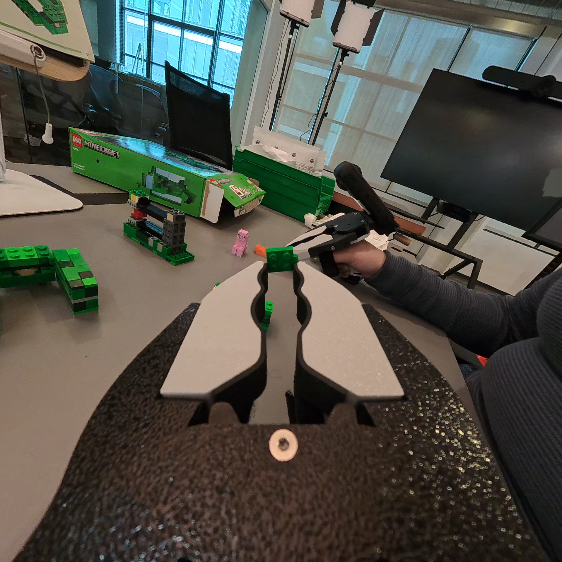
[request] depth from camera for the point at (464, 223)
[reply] 8.1ft
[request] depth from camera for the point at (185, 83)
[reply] 3.8ft
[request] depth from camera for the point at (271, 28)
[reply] 11.1ft
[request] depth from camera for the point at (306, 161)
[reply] 2.3ft
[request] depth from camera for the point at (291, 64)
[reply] 12.4ft
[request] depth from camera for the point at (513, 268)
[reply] 11.5ft
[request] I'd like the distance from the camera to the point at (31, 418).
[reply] 0.4ft
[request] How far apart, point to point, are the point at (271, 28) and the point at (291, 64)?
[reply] 1.7ft
